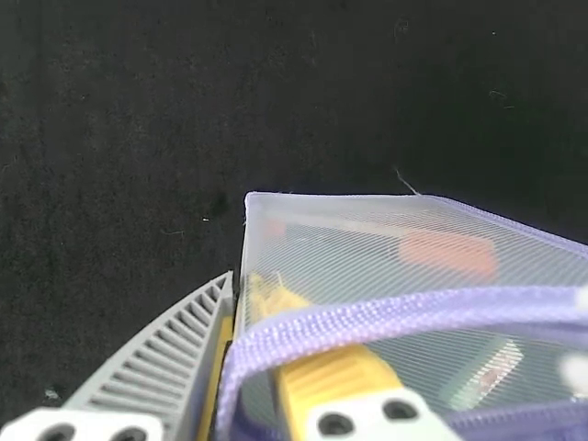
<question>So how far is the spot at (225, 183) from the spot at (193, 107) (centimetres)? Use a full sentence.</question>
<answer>The spot at (225, 183) and the spot at (193, 107) are 5.9 centimetres apart.</answer>
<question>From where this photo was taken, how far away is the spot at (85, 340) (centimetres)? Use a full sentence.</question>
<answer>Looking through the camera, the spot at (85, 340) is about 27.4 centimetres away.</answer>
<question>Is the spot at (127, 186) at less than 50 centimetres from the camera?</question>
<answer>yes</answer>
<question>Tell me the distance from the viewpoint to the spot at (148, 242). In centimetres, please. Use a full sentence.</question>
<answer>From the look of it, the spot at (148, 242) is 28.2 centimetres from the camera.</answer>
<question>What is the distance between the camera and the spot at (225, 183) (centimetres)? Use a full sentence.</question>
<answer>The camera sees the spot at (225, 183) at a depth of 28.5 centimetres.</answer>
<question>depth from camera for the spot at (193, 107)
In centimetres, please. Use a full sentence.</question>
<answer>Looking through the camera, the spot at (193, 107) is about 29.2 centimetres away.</answer>
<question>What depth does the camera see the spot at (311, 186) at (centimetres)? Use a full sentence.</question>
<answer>The camera sees the spot at (311, 186) at a depth of 28.7 centimetres.</answer>
